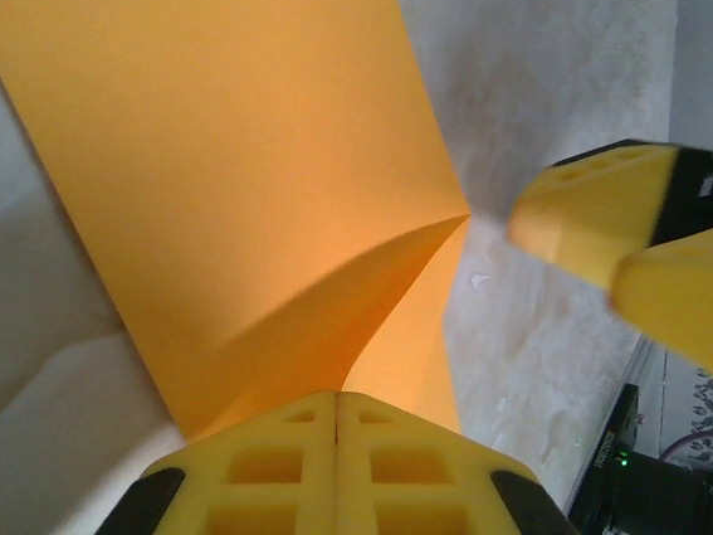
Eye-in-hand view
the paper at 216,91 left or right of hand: left
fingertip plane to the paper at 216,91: 0.030 m
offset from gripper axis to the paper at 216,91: left by 0.024 m, then up by 0.055 m
